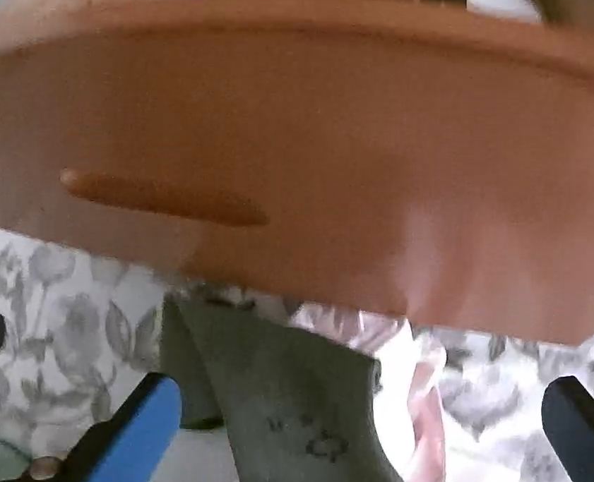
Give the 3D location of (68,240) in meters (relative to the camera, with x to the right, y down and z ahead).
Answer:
(-0.137, -0.001, 0.233)

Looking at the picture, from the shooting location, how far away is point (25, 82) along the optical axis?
0.12 meters

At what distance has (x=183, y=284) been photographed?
0.36m

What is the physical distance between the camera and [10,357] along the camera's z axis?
1.142 feet

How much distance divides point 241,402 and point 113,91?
0.455ft

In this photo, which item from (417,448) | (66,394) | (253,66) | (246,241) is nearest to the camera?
(253,66)

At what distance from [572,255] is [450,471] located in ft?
0.68

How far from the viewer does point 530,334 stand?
17.3cm

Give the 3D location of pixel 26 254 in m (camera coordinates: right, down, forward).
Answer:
(-0.298, 0.013, 0.408)

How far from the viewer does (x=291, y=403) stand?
7.13 inches

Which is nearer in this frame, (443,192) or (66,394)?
(443,192)

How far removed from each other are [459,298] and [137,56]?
14.1 cm

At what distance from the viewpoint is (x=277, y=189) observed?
134 millimetres

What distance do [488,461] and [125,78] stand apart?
306 millimetres

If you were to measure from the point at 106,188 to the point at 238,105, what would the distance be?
0.10m

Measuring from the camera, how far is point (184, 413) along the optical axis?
0.20 meters

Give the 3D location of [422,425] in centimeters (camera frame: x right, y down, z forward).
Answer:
(7.3, 11.1, 23.5)

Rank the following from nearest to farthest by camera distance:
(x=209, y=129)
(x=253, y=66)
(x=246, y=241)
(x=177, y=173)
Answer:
(x=253, y=66)
(x=209, y=129)
(x=177, y=173)
(x=246, y=241)

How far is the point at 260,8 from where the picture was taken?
86mm

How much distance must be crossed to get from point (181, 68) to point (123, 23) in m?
0.02

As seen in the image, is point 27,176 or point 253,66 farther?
point 27,176

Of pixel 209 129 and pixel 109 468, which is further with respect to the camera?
pixel 209 129

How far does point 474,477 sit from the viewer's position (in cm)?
24.4
